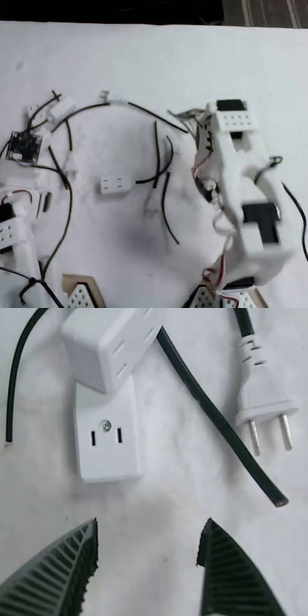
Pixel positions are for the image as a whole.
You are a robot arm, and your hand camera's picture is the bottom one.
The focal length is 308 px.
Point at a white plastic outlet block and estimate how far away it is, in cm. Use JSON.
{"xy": [106, 445], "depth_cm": 13.6}
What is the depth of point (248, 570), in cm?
9.5
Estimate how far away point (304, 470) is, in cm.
13.3
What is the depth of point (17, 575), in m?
0.093
